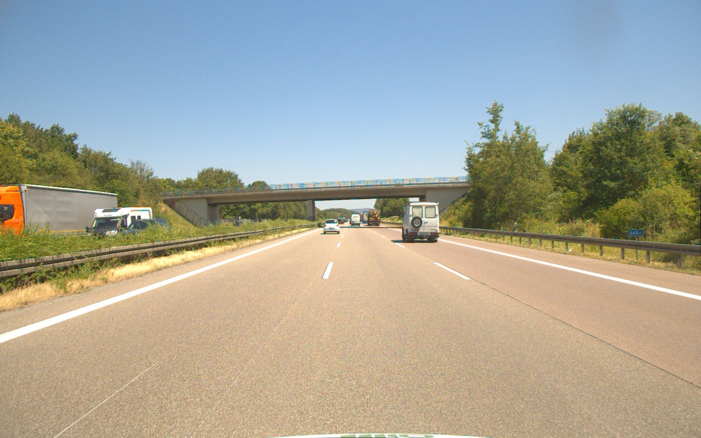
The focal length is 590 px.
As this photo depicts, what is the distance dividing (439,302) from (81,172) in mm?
68776

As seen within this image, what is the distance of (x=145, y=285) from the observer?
1406cm

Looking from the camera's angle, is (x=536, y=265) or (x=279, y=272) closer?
(x=279, y=272)

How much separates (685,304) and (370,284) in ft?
21.6

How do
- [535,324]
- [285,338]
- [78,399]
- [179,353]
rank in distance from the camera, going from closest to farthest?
1. [78,399]
2. [179,353]
3. [285,338]
4. [535,324]

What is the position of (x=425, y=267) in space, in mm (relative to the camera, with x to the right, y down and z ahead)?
(2224, 1582, 18821)

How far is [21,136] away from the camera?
238 ft

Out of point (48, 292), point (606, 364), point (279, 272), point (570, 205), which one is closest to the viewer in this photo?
point (606, 364)

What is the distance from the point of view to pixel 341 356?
659 centimetres

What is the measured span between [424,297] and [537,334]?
3.91 metres

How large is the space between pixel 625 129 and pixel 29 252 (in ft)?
145

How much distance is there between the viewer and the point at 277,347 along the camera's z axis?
712cm

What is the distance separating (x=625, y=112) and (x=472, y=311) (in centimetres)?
4239

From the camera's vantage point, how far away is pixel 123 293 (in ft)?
40.7

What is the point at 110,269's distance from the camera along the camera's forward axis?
17.1 metres

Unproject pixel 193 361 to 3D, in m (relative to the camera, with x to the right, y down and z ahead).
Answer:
(-1.76, 1.50, 6.37)

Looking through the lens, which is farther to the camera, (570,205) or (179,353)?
(570,205)

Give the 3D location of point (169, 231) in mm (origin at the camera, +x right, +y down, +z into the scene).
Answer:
(-7540, 632, 23839)

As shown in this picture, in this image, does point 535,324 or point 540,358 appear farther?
point 535,324

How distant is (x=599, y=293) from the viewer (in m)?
12.2

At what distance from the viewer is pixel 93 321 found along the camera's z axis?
9.03m

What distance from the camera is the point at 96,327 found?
8.39 metres

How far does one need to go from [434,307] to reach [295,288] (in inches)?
156
